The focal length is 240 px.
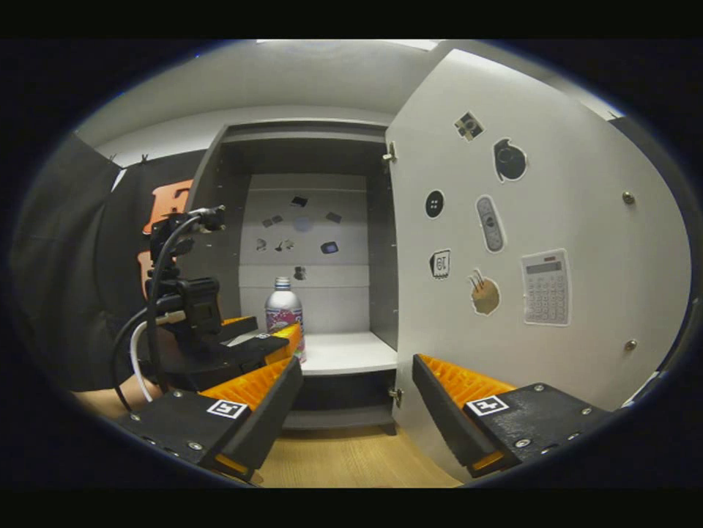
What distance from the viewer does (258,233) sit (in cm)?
66.5

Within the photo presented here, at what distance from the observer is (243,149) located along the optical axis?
478mm

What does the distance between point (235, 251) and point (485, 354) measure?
0.626 metres

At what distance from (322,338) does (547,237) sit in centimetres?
59.3

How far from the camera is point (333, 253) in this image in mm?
704

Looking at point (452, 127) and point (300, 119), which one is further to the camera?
point (300, 119)

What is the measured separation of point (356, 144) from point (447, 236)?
41.0 centimetres

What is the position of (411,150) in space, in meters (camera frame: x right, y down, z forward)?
(0.099, -0.215, 0.338)

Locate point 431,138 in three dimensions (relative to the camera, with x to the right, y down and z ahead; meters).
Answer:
(0.110, -0.197, 0.266)

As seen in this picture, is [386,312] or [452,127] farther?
[386,312]

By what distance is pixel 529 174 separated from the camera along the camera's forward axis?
124 mm

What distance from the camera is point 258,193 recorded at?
2.222 ft

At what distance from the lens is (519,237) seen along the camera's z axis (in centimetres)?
14.3

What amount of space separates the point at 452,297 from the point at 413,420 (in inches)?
10.49

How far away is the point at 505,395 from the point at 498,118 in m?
0.234

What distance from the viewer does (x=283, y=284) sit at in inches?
15.93

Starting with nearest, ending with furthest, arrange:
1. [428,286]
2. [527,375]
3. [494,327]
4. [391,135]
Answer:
1. [527,375]
2. [494,327]
3. [428,286]
4. [391,135]

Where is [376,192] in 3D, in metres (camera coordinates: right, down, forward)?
(0.068, -0.219, 0.602)

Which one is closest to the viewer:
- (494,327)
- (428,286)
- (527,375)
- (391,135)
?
(527,375)

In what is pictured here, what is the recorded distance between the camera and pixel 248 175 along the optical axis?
642mm

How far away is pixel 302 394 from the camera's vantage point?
0.591m

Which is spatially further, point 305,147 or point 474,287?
point 305,147

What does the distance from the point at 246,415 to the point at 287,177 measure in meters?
0.773
